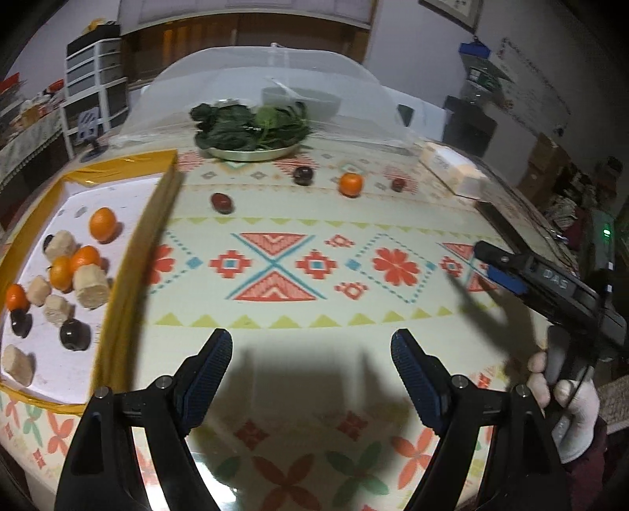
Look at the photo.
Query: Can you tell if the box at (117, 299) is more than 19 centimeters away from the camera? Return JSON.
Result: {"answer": false}
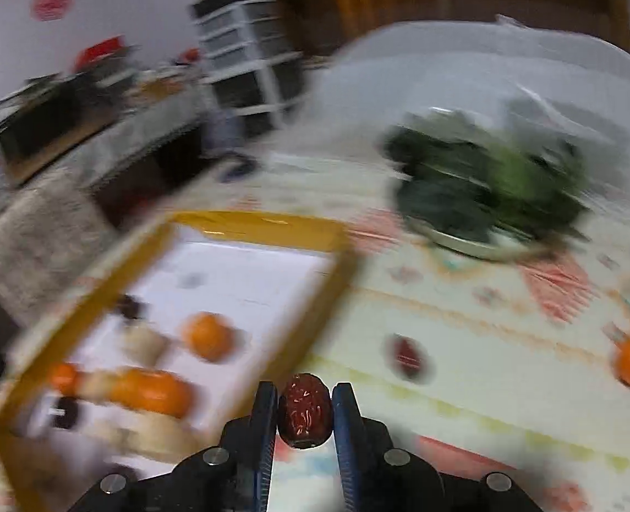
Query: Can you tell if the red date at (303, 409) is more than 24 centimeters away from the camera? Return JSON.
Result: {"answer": false}
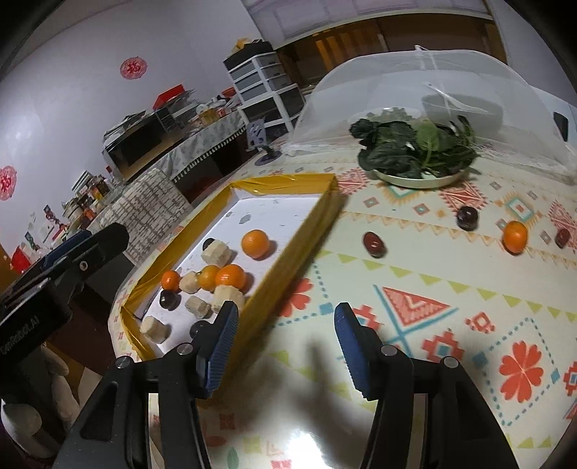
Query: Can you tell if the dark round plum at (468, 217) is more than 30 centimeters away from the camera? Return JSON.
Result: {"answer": false}
